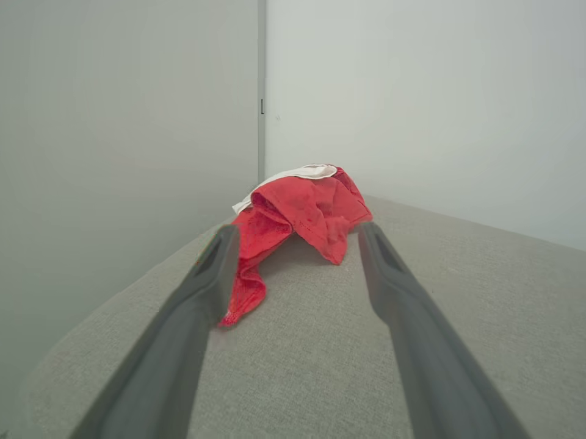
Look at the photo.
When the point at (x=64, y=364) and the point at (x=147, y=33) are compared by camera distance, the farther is the point at (x=147, y=33).
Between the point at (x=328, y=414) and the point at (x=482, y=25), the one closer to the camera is the point at (x=328, y=414).
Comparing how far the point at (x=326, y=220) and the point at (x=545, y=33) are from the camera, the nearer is the point at (x=326, y=220).
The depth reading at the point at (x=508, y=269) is 34.4 centimeters.
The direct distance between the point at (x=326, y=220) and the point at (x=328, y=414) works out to 19.3 centimeters.
